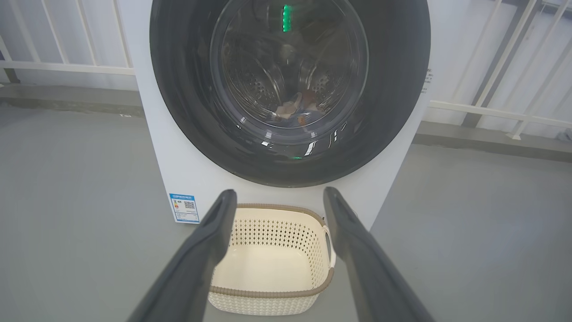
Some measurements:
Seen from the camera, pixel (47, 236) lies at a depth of 52.7 centimeters.
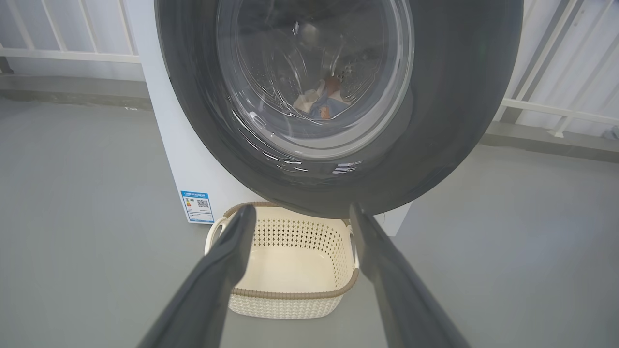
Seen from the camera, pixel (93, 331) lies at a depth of 40.6 centimeters.
